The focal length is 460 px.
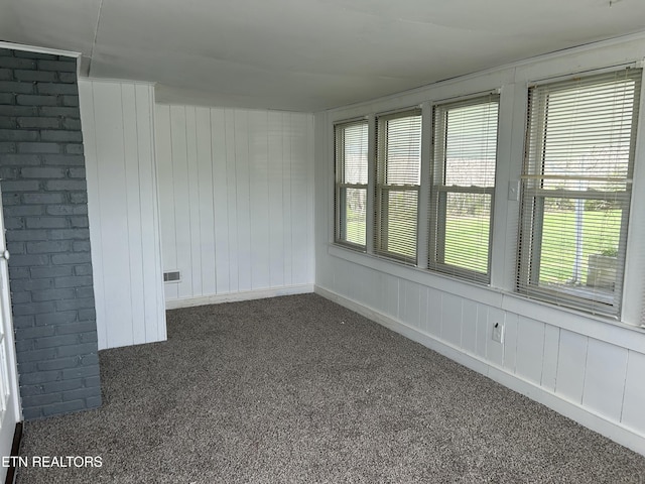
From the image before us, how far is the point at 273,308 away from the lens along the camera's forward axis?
16.8 ft

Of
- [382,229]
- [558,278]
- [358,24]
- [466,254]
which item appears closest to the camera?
[358,24]

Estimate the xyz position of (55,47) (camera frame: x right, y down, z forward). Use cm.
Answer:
(-153, -112, 264)

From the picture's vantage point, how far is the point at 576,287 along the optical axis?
108 inches

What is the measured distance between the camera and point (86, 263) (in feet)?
9.19

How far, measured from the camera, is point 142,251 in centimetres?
393

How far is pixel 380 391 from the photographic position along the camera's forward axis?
10.2 feet

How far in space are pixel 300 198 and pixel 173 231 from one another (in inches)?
61.5

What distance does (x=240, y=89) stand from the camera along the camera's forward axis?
4.01 meters

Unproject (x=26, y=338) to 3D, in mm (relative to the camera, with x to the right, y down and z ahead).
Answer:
(-1746, 568, 2705)

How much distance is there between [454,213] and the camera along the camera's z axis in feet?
12.0

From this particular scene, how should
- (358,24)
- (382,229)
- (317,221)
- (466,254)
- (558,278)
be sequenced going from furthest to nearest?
1. (317,221)
2. (382,229)
3. (466,254)
4. (558,278)
5. (358,24)

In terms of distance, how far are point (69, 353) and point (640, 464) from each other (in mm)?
3244

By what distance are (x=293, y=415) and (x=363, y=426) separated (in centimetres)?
43

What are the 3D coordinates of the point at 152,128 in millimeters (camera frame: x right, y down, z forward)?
(-1430, -955, 3857)

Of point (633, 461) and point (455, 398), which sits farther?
point (455, 398)

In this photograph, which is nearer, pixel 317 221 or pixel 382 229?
pixel 382 229

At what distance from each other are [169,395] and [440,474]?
5.88 feet

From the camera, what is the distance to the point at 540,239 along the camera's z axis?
2.97 metres

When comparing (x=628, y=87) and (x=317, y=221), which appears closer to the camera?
(x=628, y=87)

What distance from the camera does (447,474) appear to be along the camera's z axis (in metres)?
2.24

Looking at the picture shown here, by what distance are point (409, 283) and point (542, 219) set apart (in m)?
1.47

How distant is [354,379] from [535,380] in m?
1.21
